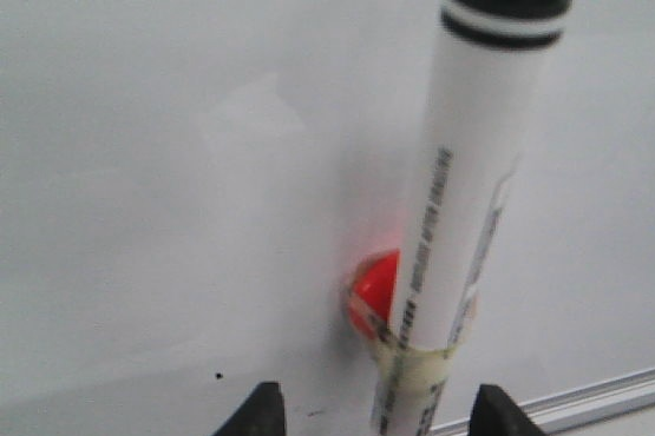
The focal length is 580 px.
Suppose a robot drags the marker seen at (x=491, y=44) a little to the right. Relative to the image, is that toward the centre or away from the centre?
=> away from the centre
Mirror this picture across its vertical midline: is the blank whiteboard seen at (x=205, y=156) now left or right of centre?
=> right
